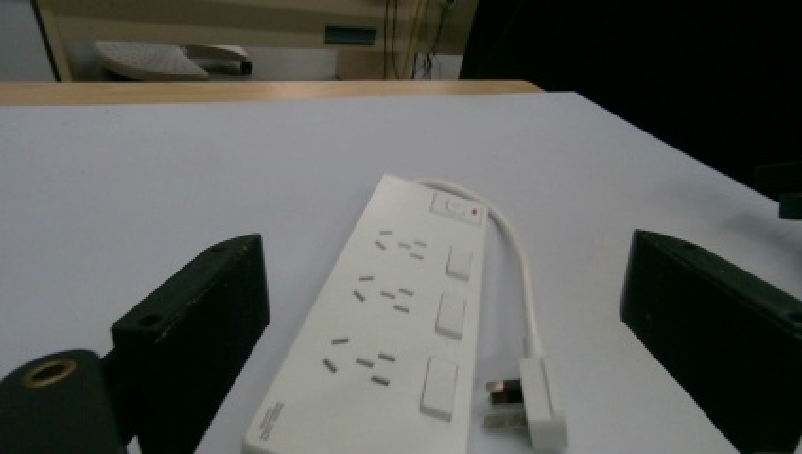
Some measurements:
[INFO] the switch seen at (x=441, y=373) measured width (millimeters): 14
[INFO] the switch seen at (x=441, y=373) longest visible dimension (millimeters): 26
[INFO] camera-to-power strip distance (millimeters): 176
